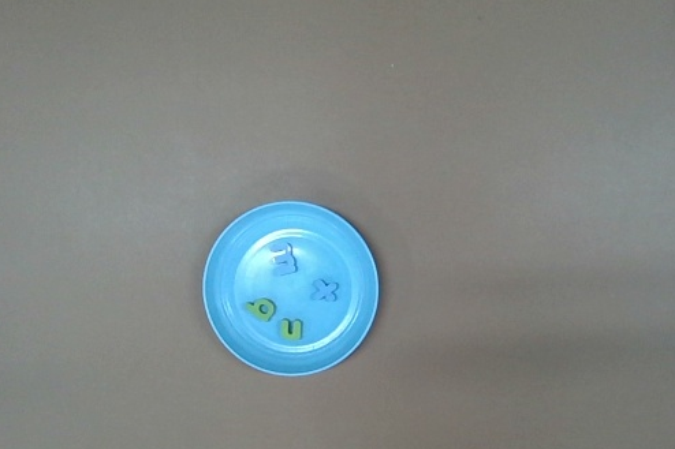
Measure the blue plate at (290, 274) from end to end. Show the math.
Actual size ≈ 19.8 cm
Endpoints: (291, 201), (291, 374)
Size in pixels = 374 − 201 = 173 px
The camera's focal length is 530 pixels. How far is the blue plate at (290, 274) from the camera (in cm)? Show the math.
Depth = focal length × actual size ÷ size in pixels = 530 × 19.8 ÷ 173 = 60.7 cm
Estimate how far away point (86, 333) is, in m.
0.630
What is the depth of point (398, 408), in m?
0.638
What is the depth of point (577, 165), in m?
0.612
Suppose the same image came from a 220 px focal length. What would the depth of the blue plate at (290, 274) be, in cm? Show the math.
Depth = focal length × actual size ÷ size in pixels = 220 × 19.8 ÷ 173 = 25.2 cm
